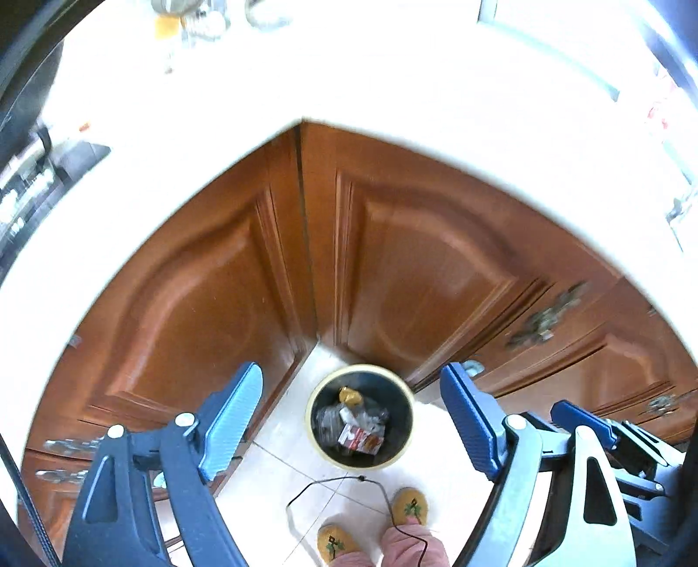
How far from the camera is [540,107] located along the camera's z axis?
12.4 cm

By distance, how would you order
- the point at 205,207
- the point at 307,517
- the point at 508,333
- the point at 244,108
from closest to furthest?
the point at 244,108
the point at 205,207
the point at 508,333
the point at 307,517

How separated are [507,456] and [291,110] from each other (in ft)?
0.874

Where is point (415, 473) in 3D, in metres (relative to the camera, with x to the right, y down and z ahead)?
(0.202, 0.527, 0.658)

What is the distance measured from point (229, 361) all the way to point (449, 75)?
0.429 meters

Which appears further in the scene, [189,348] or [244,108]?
[189,348]

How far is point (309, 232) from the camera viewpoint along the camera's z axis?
0.385m

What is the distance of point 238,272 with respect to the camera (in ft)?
0.941

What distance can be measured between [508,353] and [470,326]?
0.073 m

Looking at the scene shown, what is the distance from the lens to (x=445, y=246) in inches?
10.65

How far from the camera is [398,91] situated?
18.2 centimetres

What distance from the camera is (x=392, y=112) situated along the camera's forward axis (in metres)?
0.177

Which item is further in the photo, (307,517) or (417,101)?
(307,517)

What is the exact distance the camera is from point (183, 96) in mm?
168

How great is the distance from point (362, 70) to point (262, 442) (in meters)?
0.853

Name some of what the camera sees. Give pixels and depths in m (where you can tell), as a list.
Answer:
- dark appliance [22,152]
- round bin [360,416]
- black cable [361,478]
- white countertop [392,74]: 0.176 m

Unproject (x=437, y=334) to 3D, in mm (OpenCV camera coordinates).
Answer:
(146, 62, 415)

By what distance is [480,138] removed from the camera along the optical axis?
158 millimetres
